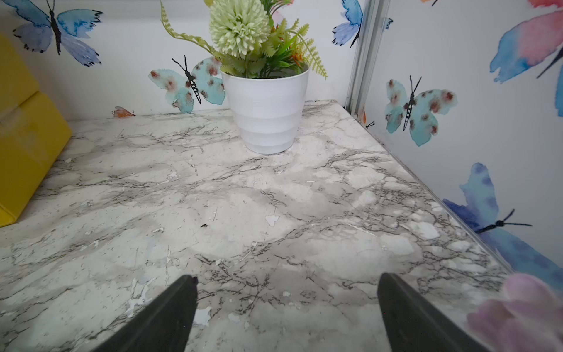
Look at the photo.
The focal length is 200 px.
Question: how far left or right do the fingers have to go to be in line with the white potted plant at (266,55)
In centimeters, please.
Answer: Close to 2.1 centimeters left.

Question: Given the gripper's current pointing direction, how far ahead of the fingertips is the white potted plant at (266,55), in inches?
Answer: The white potted plant at (266,55): 8.1 inches.

